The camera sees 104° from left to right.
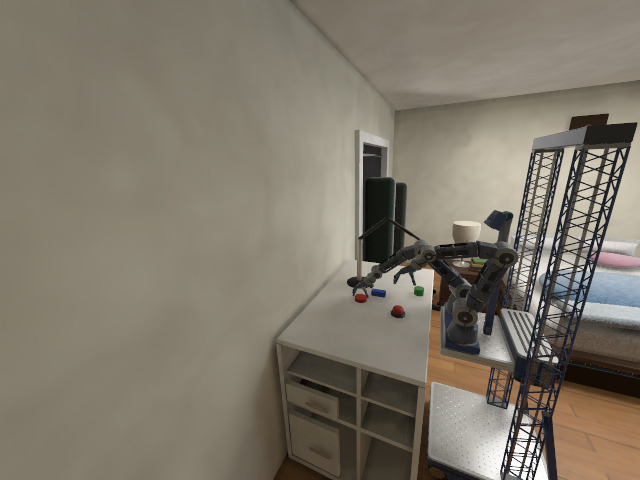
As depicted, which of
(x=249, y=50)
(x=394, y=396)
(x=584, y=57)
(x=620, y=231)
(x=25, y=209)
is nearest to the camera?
(x=25, y=209)

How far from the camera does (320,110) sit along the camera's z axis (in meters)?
1.739

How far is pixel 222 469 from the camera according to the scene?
3.761 feet

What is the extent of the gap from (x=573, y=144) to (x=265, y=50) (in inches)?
52.34

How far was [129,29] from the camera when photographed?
0.675m

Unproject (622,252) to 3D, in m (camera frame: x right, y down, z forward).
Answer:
(3.722, 0.154, 3.092)

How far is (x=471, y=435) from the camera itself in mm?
1601

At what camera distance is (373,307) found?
5.478 feet

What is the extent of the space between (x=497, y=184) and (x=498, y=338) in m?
3.407

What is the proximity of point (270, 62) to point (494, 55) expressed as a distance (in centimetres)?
207.5

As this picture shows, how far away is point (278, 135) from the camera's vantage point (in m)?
1.322

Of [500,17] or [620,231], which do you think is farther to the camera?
[620,231]

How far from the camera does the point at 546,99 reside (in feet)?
11.292

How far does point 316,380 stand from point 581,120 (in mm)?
4622

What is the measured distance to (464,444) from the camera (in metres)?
1.553

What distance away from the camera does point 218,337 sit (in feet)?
3.468

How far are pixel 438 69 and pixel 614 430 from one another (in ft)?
10.427

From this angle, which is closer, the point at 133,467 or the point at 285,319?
the point at 133,467

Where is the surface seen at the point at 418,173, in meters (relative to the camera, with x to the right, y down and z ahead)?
(1.710, -1.154, 4.362)

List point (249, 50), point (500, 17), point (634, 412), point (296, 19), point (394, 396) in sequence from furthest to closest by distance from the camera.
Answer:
1. point (634, 412)
2. point (500, 17)
3. point (296, 19)
4. point (394, 396)
5. point (249, 50)

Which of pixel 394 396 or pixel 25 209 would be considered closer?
pixel 25 209

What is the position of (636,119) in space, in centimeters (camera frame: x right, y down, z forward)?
(397.1, -151.2, 315.3)

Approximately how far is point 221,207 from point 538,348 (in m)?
1.538
